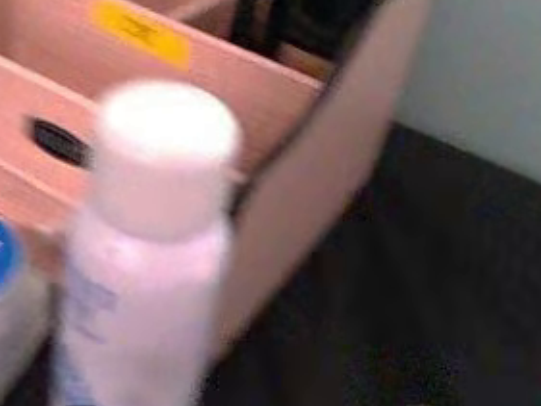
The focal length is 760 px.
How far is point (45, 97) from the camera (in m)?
0.292
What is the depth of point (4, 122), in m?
0.311
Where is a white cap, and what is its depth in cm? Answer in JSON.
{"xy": [166, 133], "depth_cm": 17.4}
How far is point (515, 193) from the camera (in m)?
0.451
